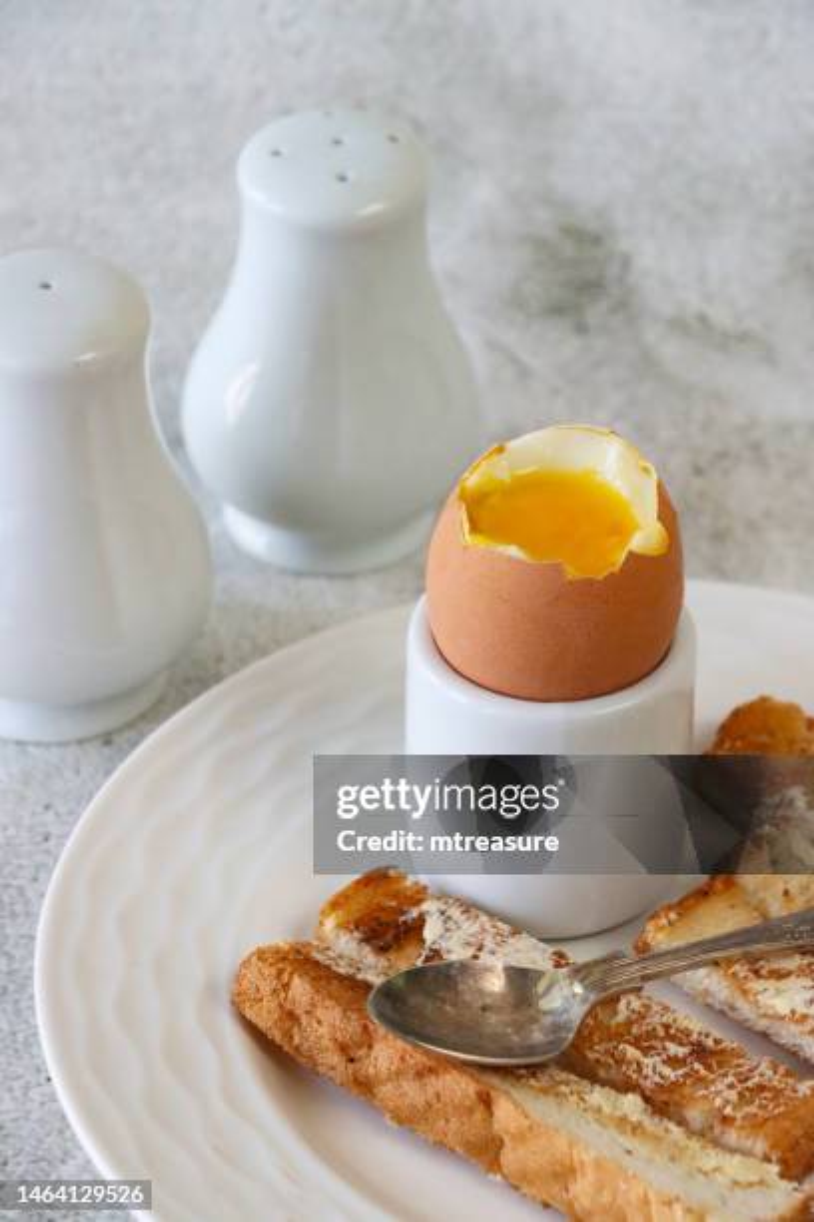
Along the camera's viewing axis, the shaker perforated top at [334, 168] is 59.9 cm out.
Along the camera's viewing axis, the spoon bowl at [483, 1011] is 50.3 cm out.
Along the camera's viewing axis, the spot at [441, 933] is 52.1 cm out.
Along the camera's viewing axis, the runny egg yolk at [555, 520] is 51.5 cm out.
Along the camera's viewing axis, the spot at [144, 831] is 55.0 cm out.
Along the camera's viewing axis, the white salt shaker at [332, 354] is 61.2 cm out.
